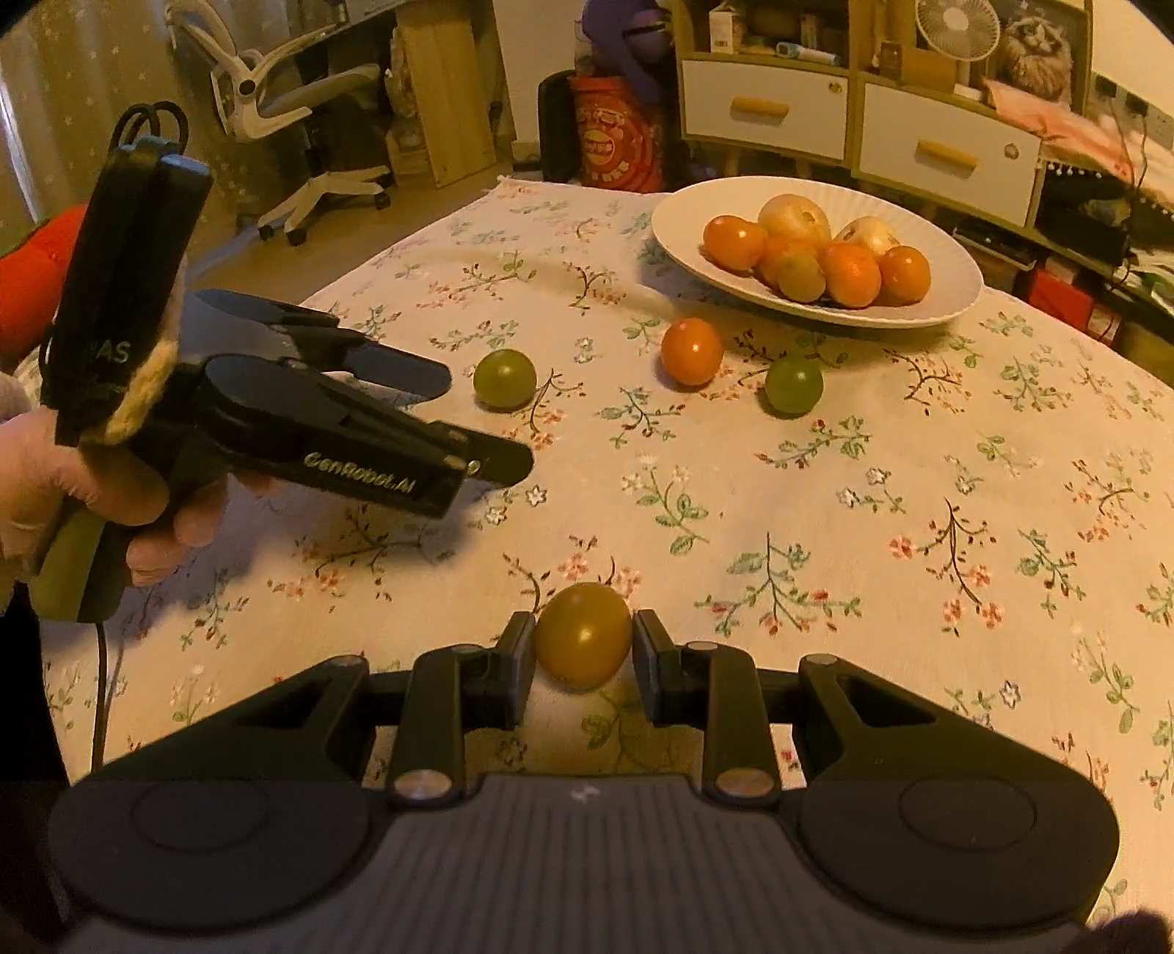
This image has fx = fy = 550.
Operator: Suppose a toy car drives from the orange fruit at (850, 266) straight to the photo's right side. Does it have to cross the middle of the photo?
Robot: No.
Operator: If a scanner bar swept this photo starting at its right side, which would it pass over sooner, the orange fruit at (850, 266) or the green fruit at (503, 379)?
Robot: The orange fruit.
Operator: To move the floral cloth at (963, 525) toward the frame edge it is already nearest, should the wrist yaw left or right?
Robot: Left.
